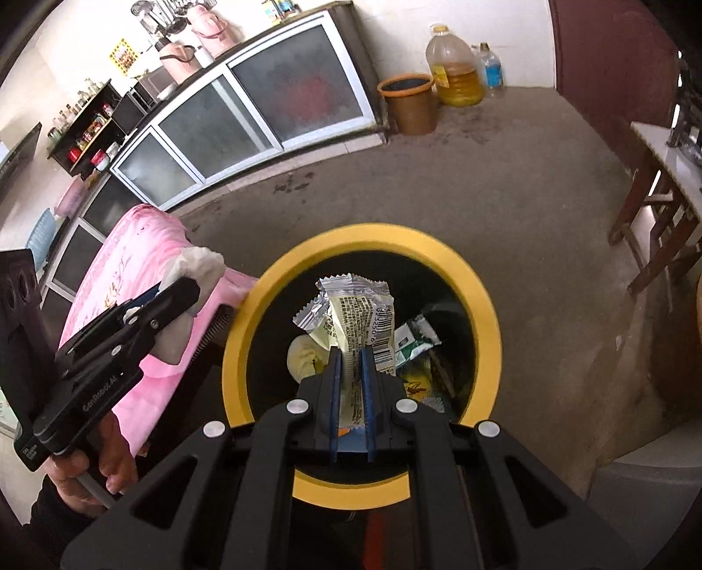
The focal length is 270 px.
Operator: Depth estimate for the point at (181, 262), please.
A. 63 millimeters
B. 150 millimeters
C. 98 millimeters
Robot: B.
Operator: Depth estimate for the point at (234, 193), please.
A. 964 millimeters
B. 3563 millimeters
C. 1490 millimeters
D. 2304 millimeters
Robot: C.
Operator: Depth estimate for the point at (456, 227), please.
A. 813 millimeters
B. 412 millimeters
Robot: A.
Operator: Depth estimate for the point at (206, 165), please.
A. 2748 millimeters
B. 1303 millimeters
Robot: B.
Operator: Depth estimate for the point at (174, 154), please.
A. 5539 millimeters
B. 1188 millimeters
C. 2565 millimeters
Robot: B.
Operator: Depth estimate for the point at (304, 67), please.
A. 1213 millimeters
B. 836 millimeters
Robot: B.
